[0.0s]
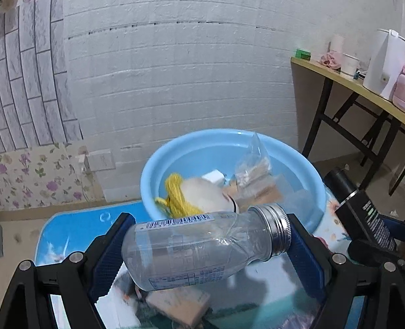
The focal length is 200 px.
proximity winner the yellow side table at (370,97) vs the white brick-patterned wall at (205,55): yellow side table
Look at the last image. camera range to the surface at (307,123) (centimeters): 98
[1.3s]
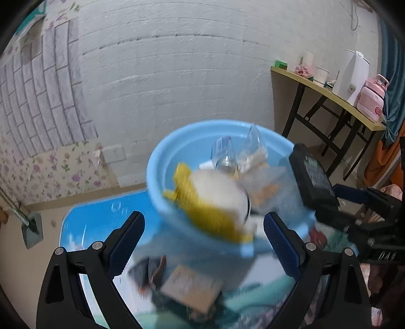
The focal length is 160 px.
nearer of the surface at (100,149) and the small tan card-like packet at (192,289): small tan card-like packet at (192,289)
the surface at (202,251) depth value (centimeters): 20
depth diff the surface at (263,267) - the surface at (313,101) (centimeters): -65
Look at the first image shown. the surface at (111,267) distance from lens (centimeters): 8
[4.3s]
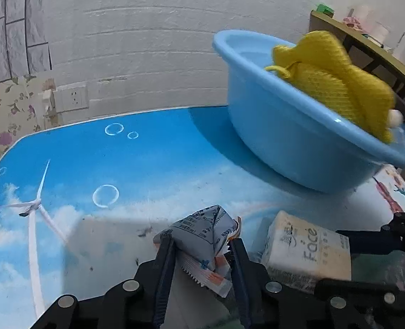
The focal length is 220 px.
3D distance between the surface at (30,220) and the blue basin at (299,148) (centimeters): 21
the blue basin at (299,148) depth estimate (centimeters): 15
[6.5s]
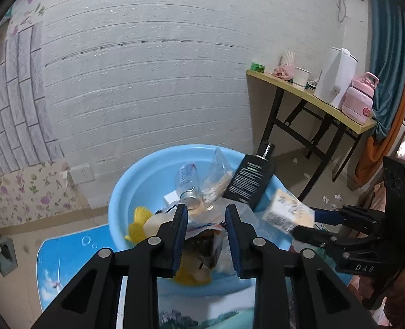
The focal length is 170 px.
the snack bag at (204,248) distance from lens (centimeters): 13
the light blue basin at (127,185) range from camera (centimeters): 23
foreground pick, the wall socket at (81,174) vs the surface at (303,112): wall socket at (81,174)
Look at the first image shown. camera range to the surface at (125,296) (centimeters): 21
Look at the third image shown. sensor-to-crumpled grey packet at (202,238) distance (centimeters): 11
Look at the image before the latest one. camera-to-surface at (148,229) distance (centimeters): 14
